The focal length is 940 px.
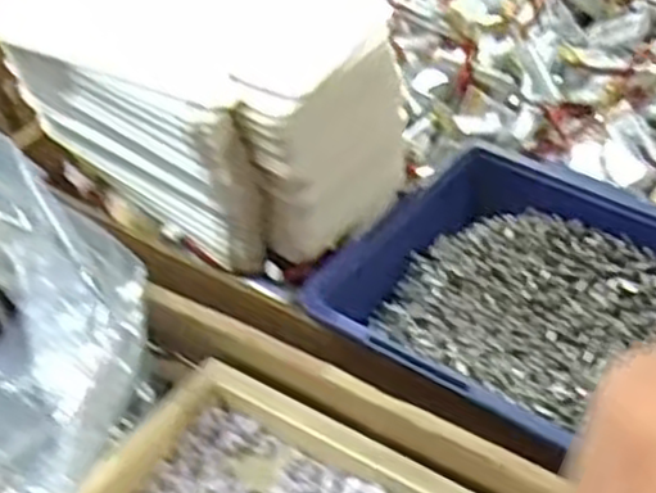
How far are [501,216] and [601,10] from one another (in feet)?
0.674

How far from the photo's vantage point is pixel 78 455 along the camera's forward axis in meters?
0.355

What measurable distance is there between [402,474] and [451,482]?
0.019m

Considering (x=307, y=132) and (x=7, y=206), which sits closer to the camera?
(x=307, y=132)

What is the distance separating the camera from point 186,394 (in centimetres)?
39.8

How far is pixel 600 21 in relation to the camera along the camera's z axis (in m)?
0.540

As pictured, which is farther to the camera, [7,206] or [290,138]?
[7,206]

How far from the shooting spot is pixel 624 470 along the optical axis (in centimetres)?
19.3

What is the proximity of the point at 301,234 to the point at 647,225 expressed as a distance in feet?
0.475

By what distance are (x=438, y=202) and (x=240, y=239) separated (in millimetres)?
87

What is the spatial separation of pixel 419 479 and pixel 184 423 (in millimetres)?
108

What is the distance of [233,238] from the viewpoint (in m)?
0.408

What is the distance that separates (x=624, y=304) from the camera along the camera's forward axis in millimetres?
367

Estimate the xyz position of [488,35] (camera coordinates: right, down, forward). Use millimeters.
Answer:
(90, -116, 526)

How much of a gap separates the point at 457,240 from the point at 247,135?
0.100 metres

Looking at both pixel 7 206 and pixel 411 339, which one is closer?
pixel 411 339

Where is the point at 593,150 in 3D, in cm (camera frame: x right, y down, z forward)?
(13.2, -4.8, 46.2)

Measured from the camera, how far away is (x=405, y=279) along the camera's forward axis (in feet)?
1.288

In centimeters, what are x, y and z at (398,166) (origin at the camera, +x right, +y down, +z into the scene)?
(3.3, -3.6, 43.5)

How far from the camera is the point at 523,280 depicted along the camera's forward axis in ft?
1.266

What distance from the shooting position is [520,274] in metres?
0.387
